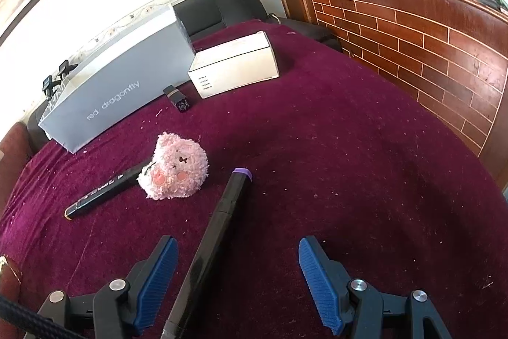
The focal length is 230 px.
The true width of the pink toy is 45mm.
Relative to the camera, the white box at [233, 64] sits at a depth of 233mm.
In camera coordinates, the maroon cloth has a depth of 127mm.
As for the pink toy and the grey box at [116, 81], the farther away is the grey box.
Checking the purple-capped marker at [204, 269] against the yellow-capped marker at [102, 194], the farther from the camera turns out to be the yellow-capped marker.
